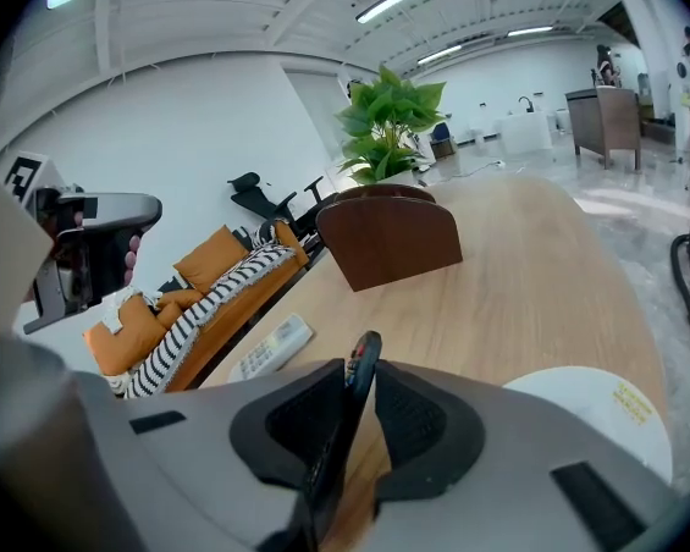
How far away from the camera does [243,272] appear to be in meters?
1.115

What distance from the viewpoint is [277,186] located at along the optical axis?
5.998 feet

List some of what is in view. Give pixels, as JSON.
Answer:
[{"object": "wooden table", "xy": [536, 271]}, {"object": "black remote control", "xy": [363, 352]}]

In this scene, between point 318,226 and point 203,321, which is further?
point 203,321

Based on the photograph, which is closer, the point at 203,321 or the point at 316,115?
the point at 203,321

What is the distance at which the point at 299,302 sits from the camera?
321 mm

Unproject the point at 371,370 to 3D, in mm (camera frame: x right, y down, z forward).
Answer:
(15, 56, 101)

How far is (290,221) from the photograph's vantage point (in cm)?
127.1

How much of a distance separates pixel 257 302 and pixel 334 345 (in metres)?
1.075

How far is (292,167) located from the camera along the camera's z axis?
193.8cm

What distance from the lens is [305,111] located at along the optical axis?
6.620 feet

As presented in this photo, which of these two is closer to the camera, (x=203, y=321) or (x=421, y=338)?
(x=421, y=338)

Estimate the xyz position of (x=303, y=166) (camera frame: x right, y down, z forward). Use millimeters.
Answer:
(-527, -1347, 2050)

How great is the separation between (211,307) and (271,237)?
24.44 inches

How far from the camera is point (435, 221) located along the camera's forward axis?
184 millimetres

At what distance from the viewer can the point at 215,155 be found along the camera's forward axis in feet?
4.430

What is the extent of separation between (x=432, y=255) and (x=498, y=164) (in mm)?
2784

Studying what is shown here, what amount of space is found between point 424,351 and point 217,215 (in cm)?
186.1
